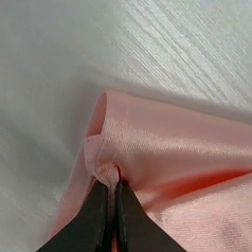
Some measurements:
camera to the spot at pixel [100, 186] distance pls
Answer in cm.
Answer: 13.6 cm
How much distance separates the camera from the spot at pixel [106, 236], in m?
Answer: 0.094 m
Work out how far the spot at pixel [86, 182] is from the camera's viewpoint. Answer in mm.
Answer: 150 mm
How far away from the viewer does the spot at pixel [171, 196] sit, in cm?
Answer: 15.6 cm
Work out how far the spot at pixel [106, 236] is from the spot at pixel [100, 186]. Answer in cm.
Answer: 4.3 cm
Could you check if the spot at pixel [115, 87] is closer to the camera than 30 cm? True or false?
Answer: True
